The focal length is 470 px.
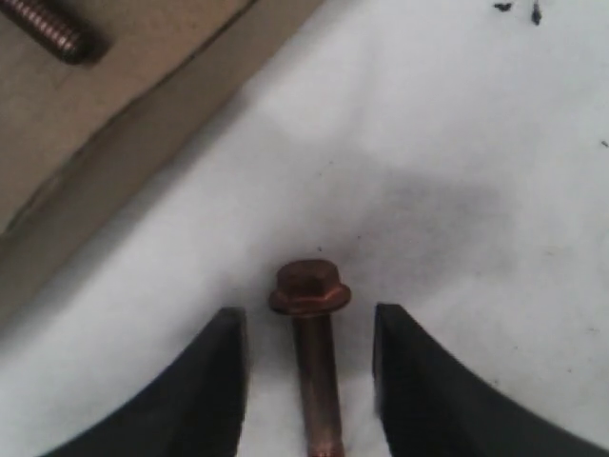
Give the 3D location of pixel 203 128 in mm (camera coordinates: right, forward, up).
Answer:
(-27, 124, 21)

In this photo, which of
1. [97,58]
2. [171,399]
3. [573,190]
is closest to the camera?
[171,399]

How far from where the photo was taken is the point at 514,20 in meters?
0.13

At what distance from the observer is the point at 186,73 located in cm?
12.2

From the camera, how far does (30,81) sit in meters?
0.12

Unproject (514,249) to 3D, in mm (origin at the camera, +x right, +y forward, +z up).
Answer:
(62, 140, -12)

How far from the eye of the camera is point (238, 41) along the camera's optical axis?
12.3cm

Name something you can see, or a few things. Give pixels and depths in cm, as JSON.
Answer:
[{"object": "white cloth", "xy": [456, 143], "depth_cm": 13.4}, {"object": "brown cardboard box", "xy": [143, 124], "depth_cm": 12.1}, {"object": "copper-coloured hex-headed metal bolt", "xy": [312, 290], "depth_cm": 12.0}]

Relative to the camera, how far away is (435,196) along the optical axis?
5.29 inches

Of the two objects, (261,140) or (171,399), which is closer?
(171,399)

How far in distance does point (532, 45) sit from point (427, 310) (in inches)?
3.21

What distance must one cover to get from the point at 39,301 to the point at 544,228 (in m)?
0.14

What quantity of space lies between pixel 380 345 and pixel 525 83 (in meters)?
0.09

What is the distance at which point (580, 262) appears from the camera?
14.3 cm

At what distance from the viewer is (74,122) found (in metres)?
0.12

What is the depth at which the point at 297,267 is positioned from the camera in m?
0.13

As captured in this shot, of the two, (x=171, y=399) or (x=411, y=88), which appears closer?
(x=171, y=399)

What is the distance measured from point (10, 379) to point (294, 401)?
0.07 metres
